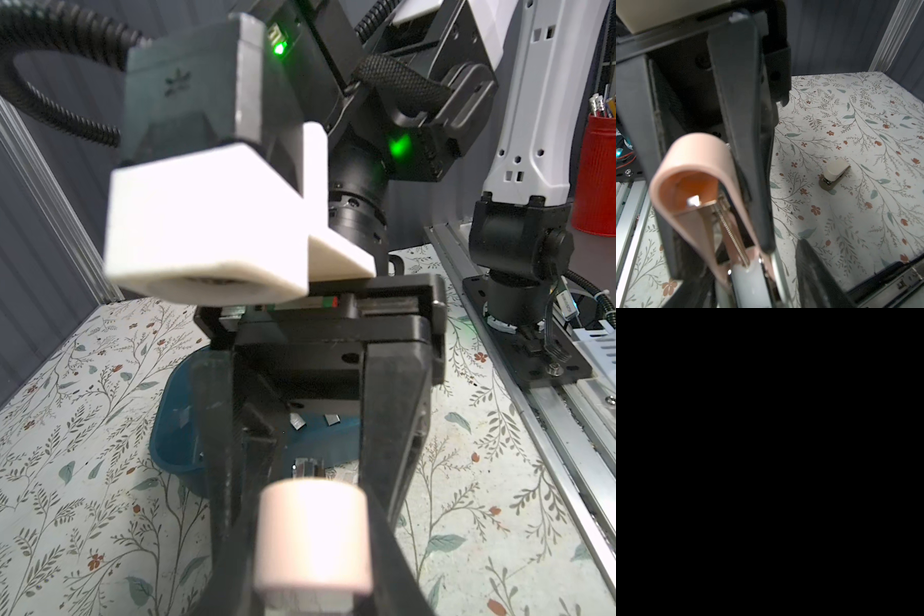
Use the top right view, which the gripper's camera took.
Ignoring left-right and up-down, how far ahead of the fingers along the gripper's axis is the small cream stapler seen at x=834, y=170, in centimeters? 18.4 cm
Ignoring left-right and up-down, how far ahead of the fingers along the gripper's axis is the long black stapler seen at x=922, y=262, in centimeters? 7.2 cm
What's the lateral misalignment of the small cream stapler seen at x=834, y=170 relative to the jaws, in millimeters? 130 mm right
